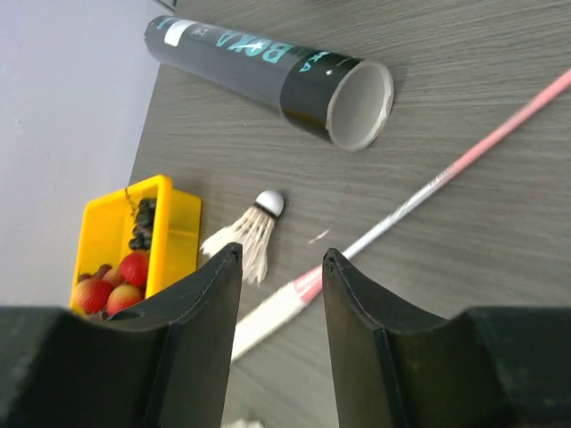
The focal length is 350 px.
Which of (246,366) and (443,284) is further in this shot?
(246,366)

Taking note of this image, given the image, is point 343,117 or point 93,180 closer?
point 343,117

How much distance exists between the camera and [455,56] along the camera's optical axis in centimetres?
24.8

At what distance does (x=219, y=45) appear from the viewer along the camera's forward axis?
347 millimetres

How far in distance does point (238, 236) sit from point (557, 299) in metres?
0.227

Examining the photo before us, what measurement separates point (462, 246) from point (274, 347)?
0.183 meters

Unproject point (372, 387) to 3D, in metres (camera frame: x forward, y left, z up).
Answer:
(0.068, -0.017, -0.034)

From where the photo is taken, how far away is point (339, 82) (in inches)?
9.18

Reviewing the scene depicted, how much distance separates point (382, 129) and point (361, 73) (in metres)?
0.054

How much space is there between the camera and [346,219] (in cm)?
28.6

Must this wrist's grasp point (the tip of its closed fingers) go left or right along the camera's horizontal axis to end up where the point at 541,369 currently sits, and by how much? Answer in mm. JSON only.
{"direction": "right", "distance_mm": 26}

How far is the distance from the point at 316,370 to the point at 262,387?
0.065 meters

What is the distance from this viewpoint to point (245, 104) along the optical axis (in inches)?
16.02

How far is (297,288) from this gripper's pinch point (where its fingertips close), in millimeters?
138

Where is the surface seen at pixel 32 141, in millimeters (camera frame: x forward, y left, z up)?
(554, 407, 116)

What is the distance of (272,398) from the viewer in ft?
1.000

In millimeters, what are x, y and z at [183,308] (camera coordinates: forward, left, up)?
(82, 25, -22)

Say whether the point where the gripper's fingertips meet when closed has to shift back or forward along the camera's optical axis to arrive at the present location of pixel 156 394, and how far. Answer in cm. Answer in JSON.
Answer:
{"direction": "back", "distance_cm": 8.8}

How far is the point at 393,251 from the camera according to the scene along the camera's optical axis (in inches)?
9.98

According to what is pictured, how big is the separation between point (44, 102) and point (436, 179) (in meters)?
0.605

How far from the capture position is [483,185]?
0.724 feet

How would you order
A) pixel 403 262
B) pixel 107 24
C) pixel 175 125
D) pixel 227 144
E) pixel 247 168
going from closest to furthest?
pixel 403 262
pixel 247 168
pixel 227 144
pixel 175 125
pixel 107 24

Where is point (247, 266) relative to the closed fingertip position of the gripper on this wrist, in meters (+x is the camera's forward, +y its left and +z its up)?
(0.161, 0.032, -0.029)

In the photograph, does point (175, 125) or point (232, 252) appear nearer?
point (232, 252)

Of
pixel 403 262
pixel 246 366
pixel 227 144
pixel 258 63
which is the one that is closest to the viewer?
pixel 403 262

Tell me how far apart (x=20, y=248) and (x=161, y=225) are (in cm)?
36.7

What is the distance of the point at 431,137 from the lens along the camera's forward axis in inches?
9.82
